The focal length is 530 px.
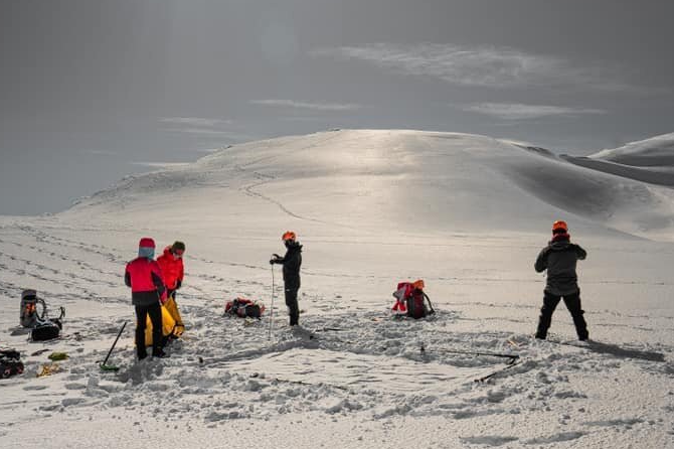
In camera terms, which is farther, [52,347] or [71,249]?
[71,249]

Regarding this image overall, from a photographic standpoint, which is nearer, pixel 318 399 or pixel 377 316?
pixel 318 399

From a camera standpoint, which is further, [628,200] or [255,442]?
[628,200]

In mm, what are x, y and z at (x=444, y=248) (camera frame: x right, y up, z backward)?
(5561, -1261, -27394)

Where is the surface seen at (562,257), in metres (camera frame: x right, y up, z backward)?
(3.80, -0.56, -8.86)

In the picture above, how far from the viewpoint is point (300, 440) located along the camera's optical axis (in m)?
5.02

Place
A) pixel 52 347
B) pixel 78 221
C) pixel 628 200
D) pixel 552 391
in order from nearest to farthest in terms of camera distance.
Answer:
pixel 552 391 → pixel 52 347 → pixel 78 221 → pixel 628 200

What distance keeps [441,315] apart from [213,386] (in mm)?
5912

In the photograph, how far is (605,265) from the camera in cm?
2029

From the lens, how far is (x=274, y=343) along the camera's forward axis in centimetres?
898

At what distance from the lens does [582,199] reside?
67442 mm

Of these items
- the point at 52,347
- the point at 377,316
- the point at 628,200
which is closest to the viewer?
the point at 52,347

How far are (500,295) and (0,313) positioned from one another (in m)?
12.0

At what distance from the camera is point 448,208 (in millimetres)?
48864

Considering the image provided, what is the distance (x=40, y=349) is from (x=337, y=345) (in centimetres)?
494

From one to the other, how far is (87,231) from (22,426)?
31.7 metres

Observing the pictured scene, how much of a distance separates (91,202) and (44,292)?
2392 inches

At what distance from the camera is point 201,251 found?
83.2 ft

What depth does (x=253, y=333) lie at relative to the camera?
9.81 meters

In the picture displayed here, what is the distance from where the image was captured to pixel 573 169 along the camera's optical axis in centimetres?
7821

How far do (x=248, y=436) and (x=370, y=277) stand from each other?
12762mm

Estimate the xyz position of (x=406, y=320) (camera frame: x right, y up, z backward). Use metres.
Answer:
(1.44, -1.99, -10.77)

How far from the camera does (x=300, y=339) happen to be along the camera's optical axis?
9.25 meters
